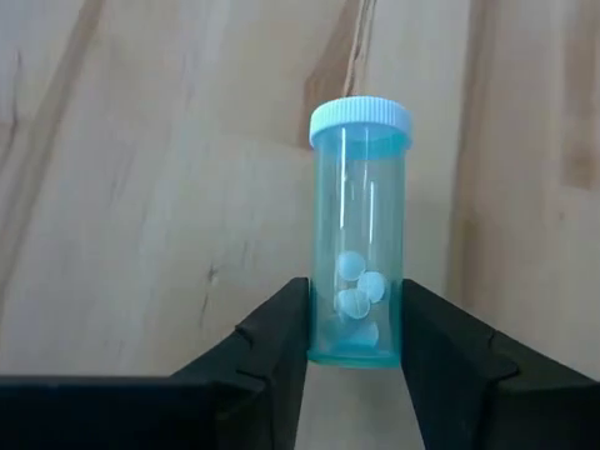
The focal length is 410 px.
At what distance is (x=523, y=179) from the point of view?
0.14 metres

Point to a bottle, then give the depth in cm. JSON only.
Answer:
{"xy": [355, 300], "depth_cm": 9.2}

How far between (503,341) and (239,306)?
72mm

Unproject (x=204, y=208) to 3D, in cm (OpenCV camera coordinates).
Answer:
(-2.8, -0.5, 12.2)

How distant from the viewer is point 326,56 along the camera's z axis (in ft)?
0.46

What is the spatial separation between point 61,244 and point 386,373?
9.9cm

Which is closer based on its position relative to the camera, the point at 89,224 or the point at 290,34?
the point at 89,224

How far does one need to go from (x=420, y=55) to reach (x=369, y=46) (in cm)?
1.9

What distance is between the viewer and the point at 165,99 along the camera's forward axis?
5.02 inches

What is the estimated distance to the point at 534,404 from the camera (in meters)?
0.05

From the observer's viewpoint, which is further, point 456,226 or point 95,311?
point 456,226

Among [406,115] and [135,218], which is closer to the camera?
[406,115]

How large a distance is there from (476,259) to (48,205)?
131 mm

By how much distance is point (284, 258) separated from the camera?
0.12 meters

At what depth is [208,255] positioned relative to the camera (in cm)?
11.9

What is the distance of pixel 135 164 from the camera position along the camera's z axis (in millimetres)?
122

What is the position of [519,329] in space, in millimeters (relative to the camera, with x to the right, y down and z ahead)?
(72, 34, 128)

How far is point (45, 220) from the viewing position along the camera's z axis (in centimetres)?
11.5
